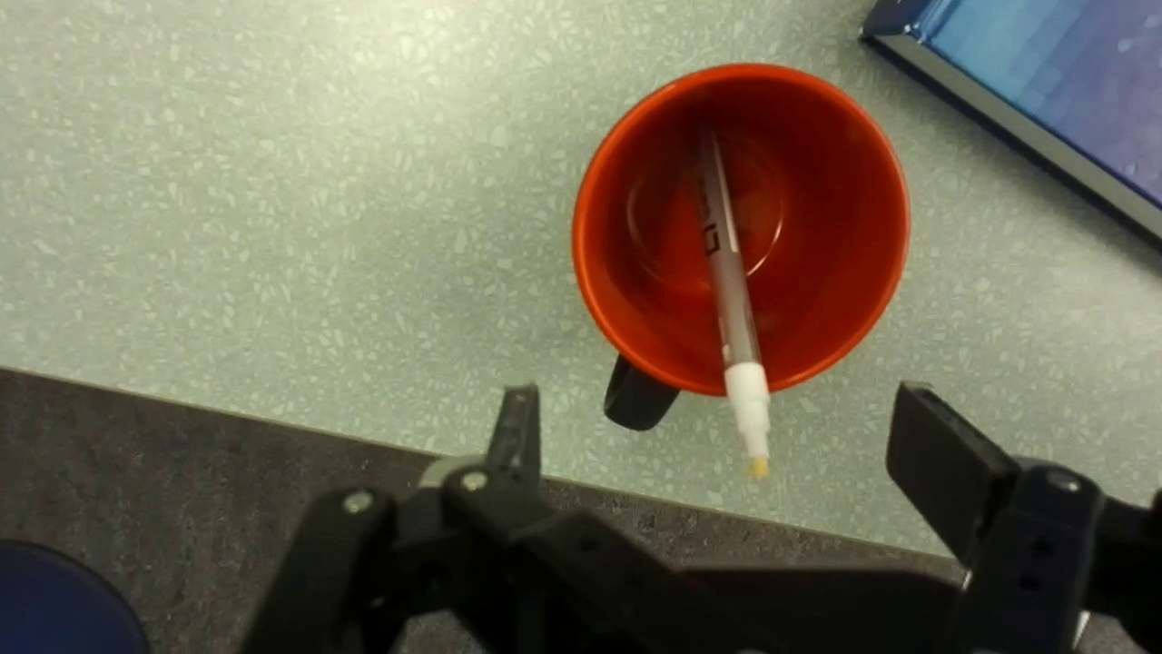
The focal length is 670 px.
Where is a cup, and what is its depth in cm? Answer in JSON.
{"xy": [809, 157], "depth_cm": 20.8}
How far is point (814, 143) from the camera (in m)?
0.198
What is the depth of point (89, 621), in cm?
114.1
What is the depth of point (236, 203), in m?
0.266
